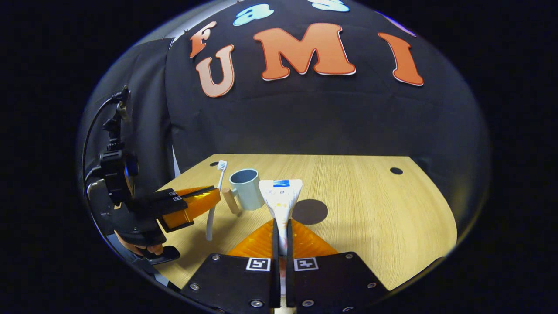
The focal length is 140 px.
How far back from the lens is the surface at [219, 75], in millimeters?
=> Approximately 500 millimeters.
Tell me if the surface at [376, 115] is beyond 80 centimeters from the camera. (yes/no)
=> No.
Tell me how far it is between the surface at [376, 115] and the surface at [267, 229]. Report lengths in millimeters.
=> Approximately 530 millimeters.
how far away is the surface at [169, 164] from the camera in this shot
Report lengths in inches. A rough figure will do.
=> Approximately 28 inches.
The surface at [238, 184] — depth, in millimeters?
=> Approximately 305 millimeters.
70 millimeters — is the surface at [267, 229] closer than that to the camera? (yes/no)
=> No.
